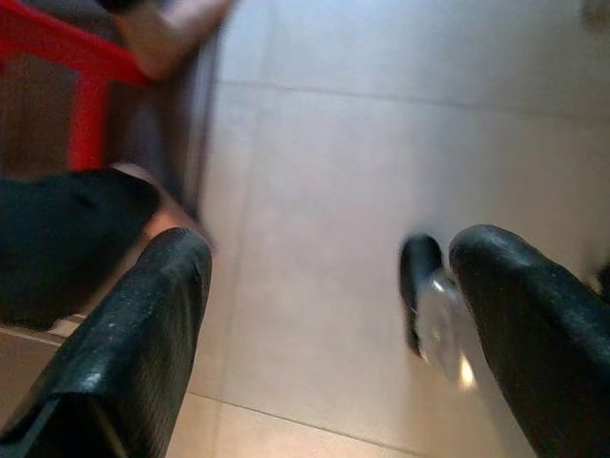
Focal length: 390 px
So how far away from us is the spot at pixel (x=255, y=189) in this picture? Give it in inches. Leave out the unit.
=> 25.2
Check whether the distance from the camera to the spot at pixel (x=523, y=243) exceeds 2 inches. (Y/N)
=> Y
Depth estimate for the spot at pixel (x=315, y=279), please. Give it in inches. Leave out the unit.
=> 24.9
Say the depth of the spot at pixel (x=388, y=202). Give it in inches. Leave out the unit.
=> 23.8
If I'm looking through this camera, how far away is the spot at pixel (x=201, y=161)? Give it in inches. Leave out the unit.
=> 26.2
